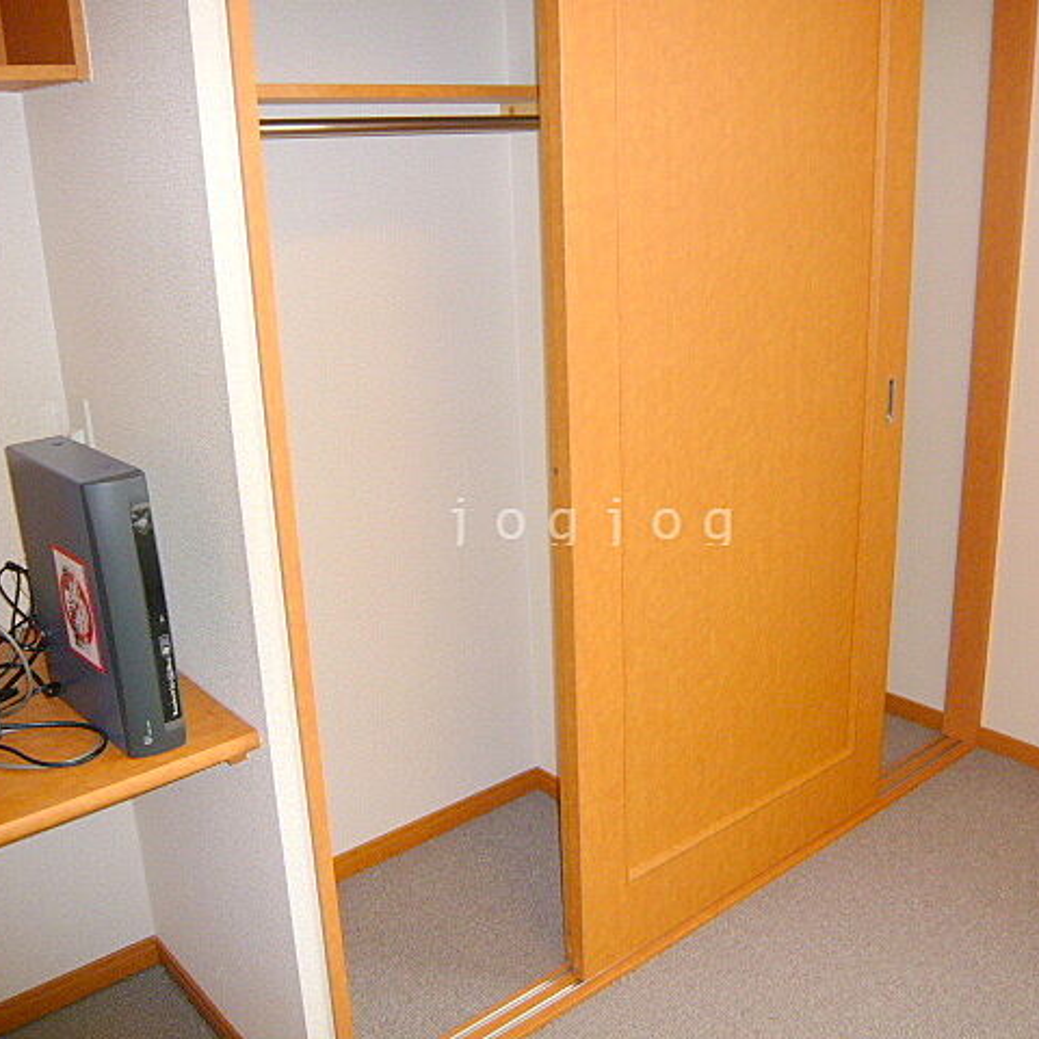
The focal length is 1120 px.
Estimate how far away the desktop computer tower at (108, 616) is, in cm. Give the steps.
Opposite edges: (70, 438), (126, 755)
Real size ≈ 43.1 cm
Apparent size = sqrt((126 - 70)^2 + (755 - 438)^2) = 322 px
Depth = focal length * real size / apparent size = 1120 * 43.1 / 322 = 149.9 cm
